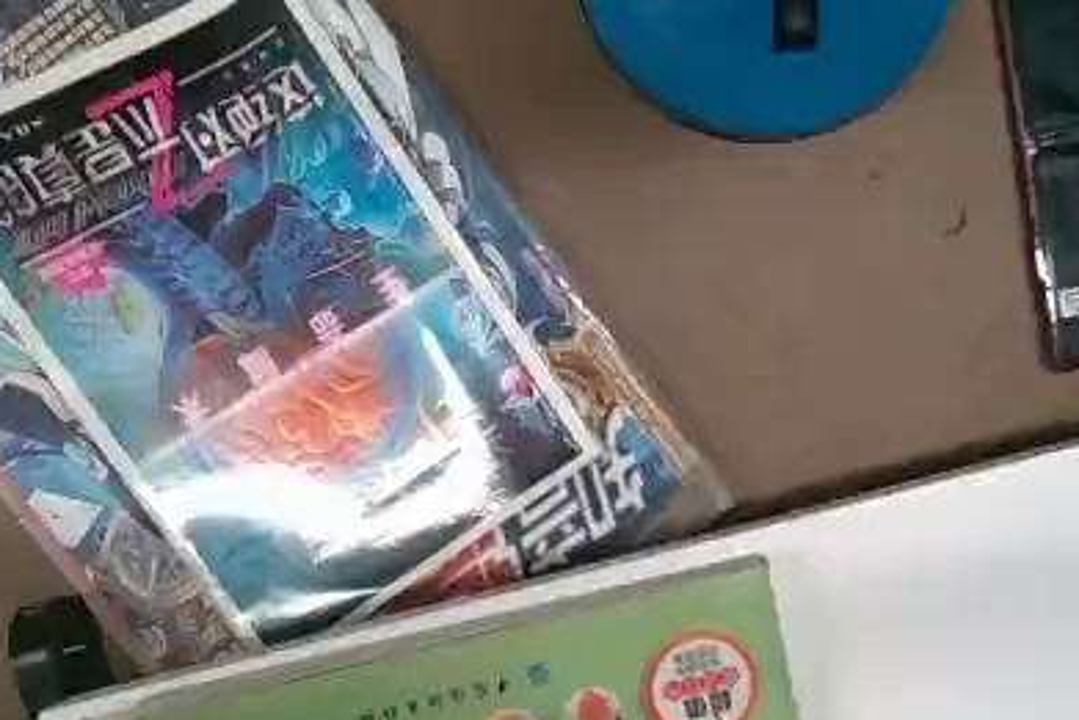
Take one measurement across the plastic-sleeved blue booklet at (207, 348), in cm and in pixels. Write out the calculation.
True size ≈ 21.2 cm
Edge pixels: (7, 495), (477, 152)
Size in the image = √((477 − 7)² + (495 − 152)²) = 582 px
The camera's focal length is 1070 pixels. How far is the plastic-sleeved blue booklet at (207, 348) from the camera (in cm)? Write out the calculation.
Depth = focal length × true size ÷ size in the image = 1070 × 21.2 ÷ 582 = 39.0 cm
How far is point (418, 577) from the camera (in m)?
0.382
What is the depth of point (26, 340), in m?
0.340
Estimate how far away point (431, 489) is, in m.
0.382
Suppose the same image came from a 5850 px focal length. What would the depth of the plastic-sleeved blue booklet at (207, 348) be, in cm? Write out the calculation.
Depth = focal length × true size ÷ size in the image = 5850 × 21.2 ÷ 582 = 213.1 cm
